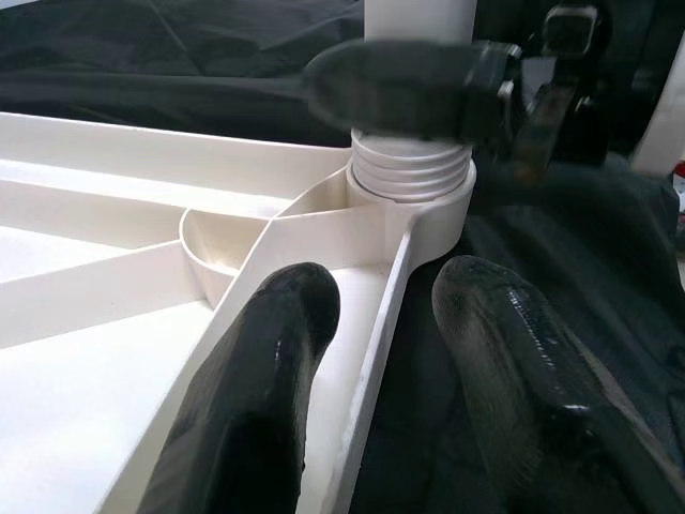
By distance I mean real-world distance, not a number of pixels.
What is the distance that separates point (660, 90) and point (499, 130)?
0.043m

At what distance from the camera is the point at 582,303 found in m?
0.170

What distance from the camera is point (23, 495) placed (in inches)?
4.73

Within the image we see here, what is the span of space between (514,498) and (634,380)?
4.30 inches

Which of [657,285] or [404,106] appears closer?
[404,106]

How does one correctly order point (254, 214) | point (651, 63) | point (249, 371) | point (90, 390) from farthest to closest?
point (254, 214) → point (90, 390) → point (651, 63) → point (249, 371)

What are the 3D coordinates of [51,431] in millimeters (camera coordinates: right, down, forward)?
(-93, 55, 136)

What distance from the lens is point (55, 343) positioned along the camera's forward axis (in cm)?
16.2

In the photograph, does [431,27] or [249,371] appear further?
[431,27]

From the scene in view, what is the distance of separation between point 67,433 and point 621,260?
21.4 cm

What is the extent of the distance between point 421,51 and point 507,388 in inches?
3.14

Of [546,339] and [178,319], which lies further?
[178,319]

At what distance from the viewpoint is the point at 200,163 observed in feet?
0.697

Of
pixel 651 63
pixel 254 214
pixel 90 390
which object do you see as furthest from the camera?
pixel 254 214

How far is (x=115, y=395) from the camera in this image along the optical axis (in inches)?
5.66

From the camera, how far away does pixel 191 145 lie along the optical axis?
20.7cm

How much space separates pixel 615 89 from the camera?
110mm

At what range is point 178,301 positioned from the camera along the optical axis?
0.168 meters

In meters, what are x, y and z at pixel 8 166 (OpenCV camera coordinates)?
(-0.196, -0.053, 0.249)

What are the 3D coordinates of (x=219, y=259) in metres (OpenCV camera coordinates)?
(-0.051, 0.001, 0.174)

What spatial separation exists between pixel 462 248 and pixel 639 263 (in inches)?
2.81

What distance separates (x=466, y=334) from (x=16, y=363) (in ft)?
0.534

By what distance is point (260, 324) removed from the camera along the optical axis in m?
0.069
